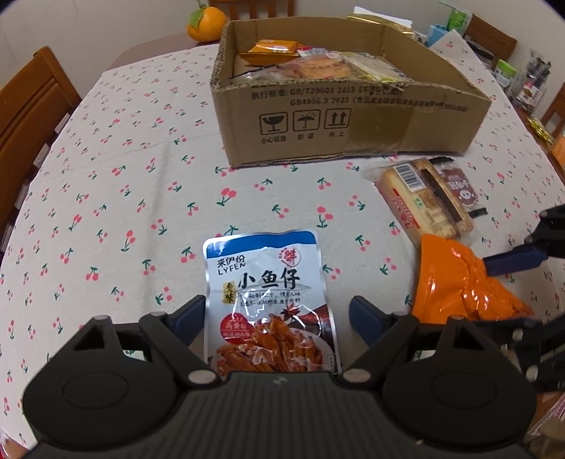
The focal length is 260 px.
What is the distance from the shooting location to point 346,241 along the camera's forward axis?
17.8 cm

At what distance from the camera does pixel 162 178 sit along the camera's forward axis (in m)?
0.208

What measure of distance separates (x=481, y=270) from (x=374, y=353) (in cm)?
13.3

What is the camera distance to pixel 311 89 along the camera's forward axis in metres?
0.154

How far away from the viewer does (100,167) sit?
0.722 feet

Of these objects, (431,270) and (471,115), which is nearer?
(431,270)

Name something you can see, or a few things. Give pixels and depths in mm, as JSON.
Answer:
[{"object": "blue-and-white fish snack pouch", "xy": [268, 300], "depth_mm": 147}, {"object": "cherry-print desk", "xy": [106, 198], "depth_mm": 199}]

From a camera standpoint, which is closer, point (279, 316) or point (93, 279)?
point (279, 316)

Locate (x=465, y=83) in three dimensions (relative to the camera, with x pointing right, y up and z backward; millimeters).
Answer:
(195, 162, -188)

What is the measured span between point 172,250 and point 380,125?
18.6 cm

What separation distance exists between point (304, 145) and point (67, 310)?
0.754 feet

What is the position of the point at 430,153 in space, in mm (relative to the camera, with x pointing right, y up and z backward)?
(153, 86, -226)

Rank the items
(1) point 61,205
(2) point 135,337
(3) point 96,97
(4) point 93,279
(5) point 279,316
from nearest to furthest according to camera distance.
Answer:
1. (2) point 135,337
2. (5) point 279,316
3. (4) point 93,279
4. (1) point 61,205
5. (3) point 96,97

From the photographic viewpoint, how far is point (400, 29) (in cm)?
33.3

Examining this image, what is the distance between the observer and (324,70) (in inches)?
8.95

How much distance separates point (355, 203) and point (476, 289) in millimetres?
111

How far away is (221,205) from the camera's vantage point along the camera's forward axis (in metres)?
0.193

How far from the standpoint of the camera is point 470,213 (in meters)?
0.187
